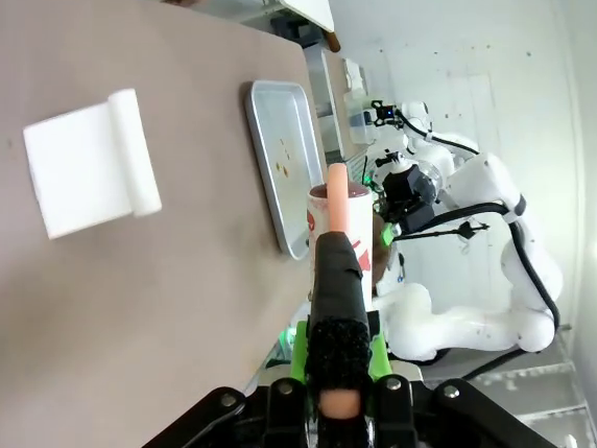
I want to know how far the lint roller at 340,215 is from the camera. (in millimetres) Just the number.

208

Does the camera see the point at 474,343 from a shorter distance than the point at 526,100? Yes or no?

yes

Depth of the point at 29,63 from the viewer, in millimetres? Just the number.

269

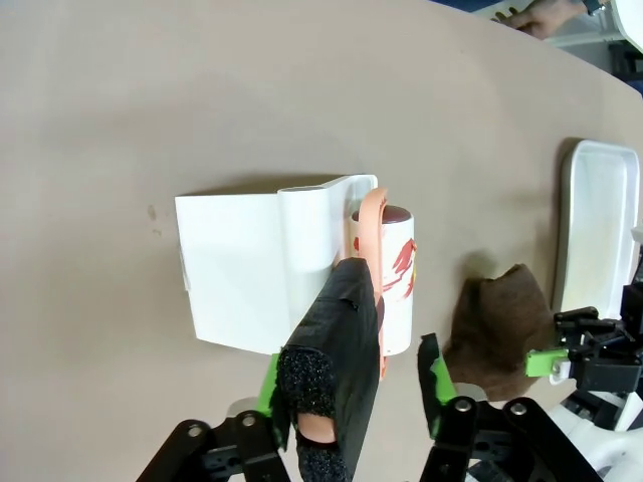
I want to know how far the point at 61,53 is from the camera. (in millimetres) Just the number.

173

Does the camera see the point at 135,88 from a shorter distance than the point at 234,421? Yes or no?

no

Depth of the handle at 371,235 from the viewer, in millimetres? Just the number.

197

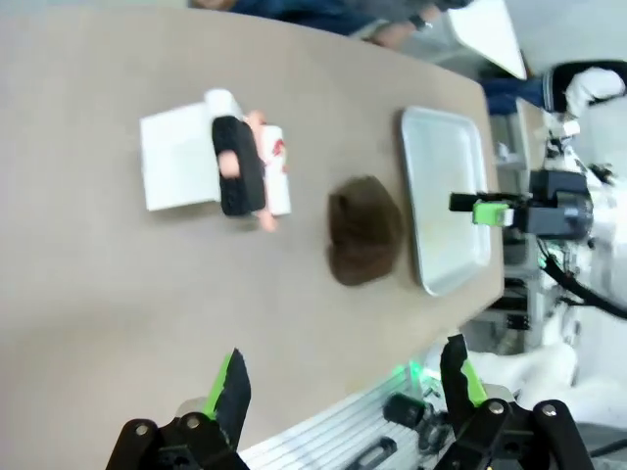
I want to know how far the cloth at 364,230 is from the camera. (in millimetres) Just the number.

511

Does the camera see the point at 389,411 from a shorter distance than the tray at 432,147? Yes or no?

no

Depth of the roller at 240,166 from the viewer, in millimetres? Just the number.

261

